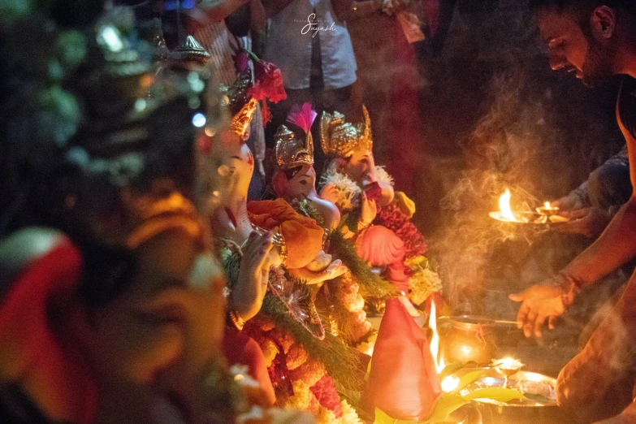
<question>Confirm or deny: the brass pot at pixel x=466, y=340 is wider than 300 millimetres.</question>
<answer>no</answer>
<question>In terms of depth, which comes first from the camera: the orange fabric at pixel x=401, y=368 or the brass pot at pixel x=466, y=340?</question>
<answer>The orange fabric is closest.</answer>
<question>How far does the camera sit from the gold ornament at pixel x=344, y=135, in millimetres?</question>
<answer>Roughly 2352 millimetres.</answer>
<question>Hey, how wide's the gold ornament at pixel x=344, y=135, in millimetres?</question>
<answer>I'd put it at 140 millimetres.</answer>
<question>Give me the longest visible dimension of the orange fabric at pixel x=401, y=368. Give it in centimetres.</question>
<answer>It's about 23.9 centimetres long.</answer>
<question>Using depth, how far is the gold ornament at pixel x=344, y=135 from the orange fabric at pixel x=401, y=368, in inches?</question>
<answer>Straight line: 31.9 inches.</answer>
